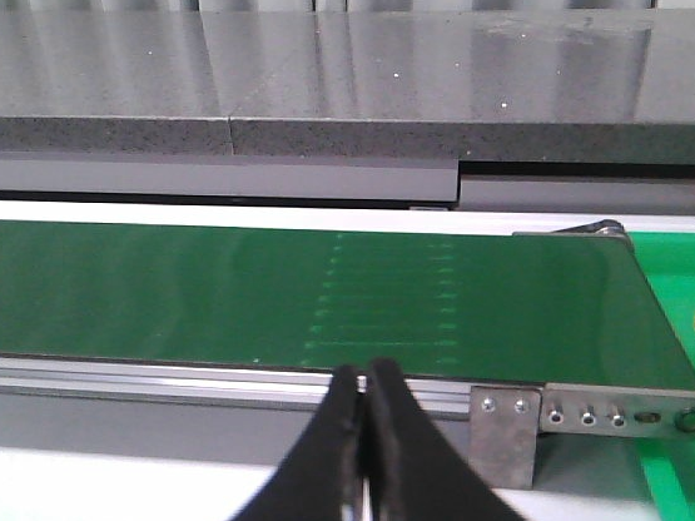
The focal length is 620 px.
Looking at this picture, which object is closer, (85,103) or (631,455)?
(631,455)

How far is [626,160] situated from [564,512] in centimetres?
34.9

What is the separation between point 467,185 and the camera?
60.6 centimetres

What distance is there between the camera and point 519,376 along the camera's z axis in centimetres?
30.1

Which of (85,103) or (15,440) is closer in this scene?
(15,440)

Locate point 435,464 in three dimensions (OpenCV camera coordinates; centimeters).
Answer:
(1.1, 2.6, 7.9)

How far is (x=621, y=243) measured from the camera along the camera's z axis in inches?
16.07

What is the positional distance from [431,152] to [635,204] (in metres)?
0.205

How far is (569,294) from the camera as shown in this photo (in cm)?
36.0

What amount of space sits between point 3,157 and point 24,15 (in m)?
0.603

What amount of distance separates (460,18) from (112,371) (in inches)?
33.96

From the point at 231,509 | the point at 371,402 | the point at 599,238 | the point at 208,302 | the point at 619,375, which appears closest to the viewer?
the point at 371,402

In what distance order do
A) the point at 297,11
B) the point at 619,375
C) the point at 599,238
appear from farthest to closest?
the point at 297,11 → the point at 599,238 → the point at 619,375

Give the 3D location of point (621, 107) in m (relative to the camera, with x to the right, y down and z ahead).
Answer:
(0.256, -0.143, 0.571)

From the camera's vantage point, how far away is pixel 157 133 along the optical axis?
60.6 centimetres

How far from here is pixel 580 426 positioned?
0.976 feet

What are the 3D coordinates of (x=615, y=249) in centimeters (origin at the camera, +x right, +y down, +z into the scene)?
(17.5, -0.7, 40.1)

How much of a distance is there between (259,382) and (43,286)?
0.166m

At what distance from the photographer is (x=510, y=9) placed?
1.125 m

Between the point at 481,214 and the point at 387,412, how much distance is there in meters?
0.533

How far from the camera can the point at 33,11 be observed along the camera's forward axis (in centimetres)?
114.3

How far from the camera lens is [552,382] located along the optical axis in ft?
0.974

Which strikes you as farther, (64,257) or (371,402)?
(64,257)
